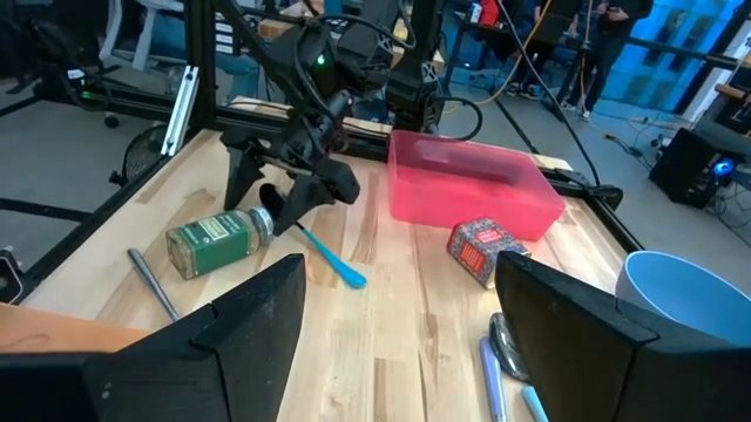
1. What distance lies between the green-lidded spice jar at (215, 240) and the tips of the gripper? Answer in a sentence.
It measures 324 millimetres.
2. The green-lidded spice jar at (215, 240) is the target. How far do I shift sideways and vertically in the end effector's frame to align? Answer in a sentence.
You'd move 171 millimetres to the left and 110 millimetres down.
